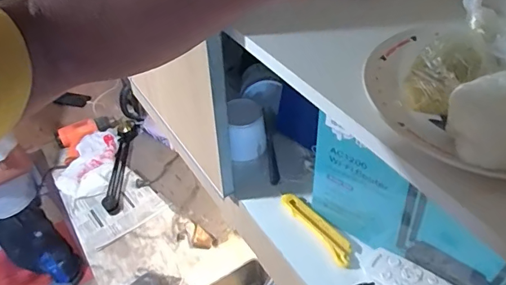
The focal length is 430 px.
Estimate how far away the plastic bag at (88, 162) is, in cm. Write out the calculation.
Edge pixels: (87, 135), (87, 197)
Actual size across the view ~ 23.7 cm
Size in pixels = 197 - 135 = 62 px
Depth = focal length * actual size / size in pixels = 430 * 23.7 / 62 = 164.4 cm
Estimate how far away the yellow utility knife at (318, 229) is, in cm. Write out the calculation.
Edge pixels: (284, 194), (350, 265)
Actual size across the view ~ 14.6 cm
Size in pixels = sqrt((350 - 284)**2 + (265 - 194)**2) = 97 px
Depth = focal length * actual size / size in pixels = 430 * 14.6 / 97 = 64.7 cm
